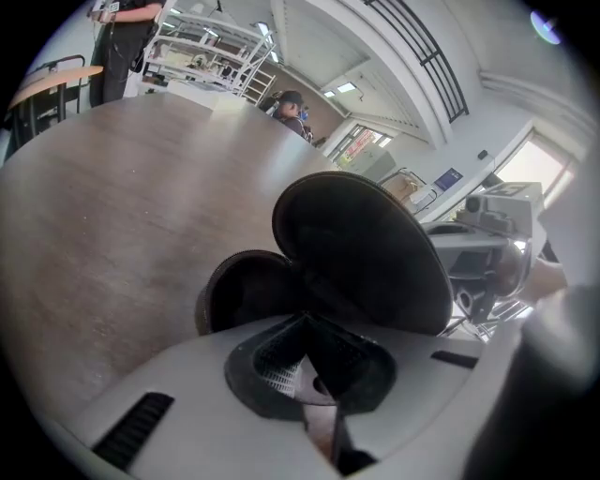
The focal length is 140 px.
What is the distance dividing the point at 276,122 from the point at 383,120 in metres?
4.505

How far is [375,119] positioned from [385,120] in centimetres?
55.6

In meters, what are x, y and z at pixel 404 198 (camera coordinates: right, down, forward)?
(1.800, -0.773, 2.155)

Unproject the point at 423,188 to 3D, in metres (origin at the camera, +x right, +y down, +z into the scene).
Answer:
(1.832, -0.807, 1.710)

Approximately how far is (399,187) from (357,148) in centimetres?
308.8

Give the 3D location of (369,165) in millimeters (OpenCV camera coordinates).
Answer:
(1416, -1635, 2658)

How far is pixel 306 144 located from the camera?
0.734 meters

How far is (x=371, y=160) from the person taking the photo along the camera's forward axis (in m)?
2.657

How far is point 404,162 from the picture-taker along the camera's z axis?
2.395 metres

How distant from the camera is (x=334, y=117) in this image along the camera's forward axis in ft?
15.619

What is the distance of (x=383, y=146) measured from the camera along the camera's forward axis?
9.926ft

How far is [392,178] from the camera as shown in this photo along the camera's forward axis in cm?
208.1

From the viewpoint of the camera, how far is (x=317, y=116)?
4.685 metres

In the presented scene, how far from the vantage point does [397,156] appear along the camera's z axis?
2578 mm

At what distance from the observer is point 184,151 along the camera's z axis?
17.2 centimetres
